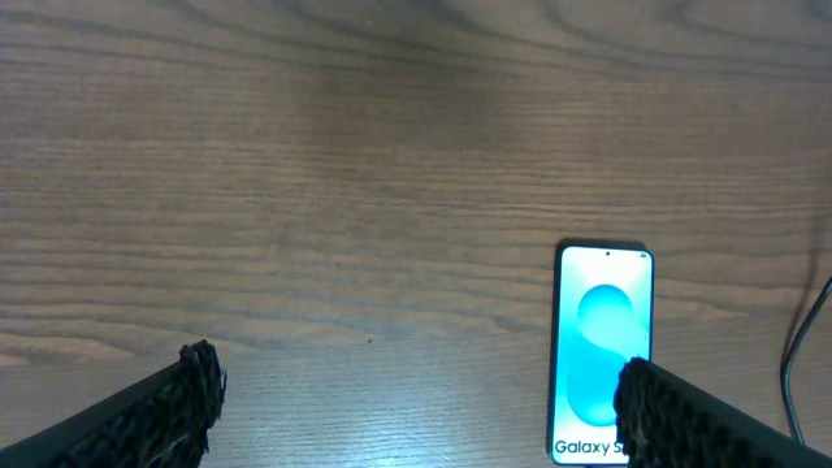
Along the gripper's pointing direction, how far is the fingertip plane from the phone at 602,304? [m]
Approximately 0.183 m

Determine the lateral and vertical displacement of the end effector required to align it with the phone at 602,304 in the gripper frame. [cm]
13.4 cm right and 10.9 cm down

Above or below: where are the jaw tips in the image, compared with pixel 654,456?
Above

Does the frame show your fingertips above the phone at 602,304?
No

